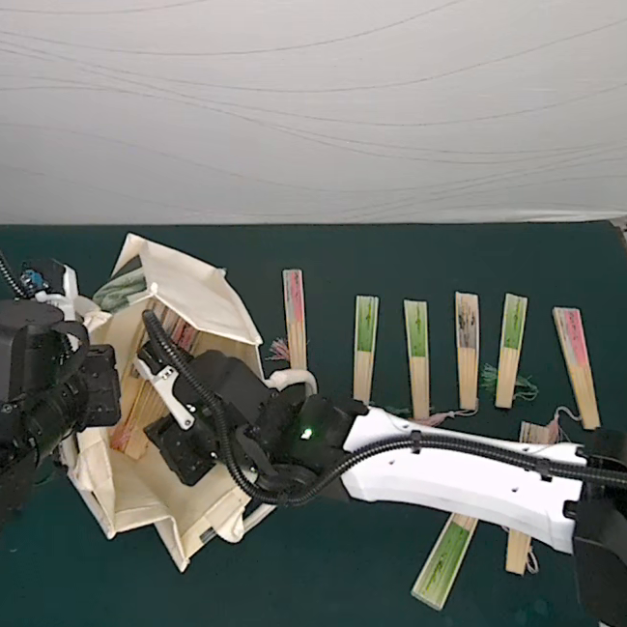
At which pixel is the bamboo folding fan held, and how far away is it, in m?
(365, 308), 1.124 m
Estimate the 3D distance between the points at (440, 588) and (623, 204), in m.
0.780
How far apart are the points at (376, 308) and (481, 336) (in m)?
0.167
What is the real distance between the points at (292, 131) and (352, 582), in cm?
66.3
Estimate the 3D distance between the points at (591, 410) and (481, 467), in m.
0.580
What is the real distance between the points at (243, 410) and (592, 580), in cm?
28.4
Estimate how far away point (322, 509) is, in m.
0.590
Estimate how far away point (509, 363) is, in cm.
105.0
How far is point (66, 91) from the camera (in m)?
1.052
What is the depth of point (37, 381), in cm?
49.7
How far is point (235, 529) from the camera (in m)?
0.739
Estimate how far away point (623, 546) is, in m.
0.457
